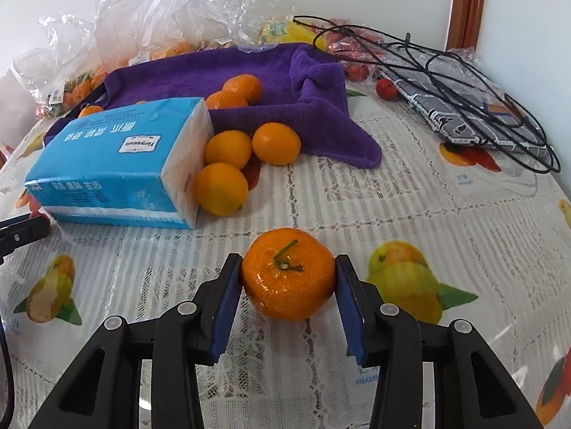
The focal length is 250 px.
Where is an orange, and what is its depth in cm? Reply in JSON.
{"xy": [289, 269], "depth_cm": 9.9}
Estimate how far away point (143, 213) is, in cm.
14.2
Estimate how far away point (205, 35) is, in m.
0.338
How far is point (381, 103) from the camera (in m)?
0.266
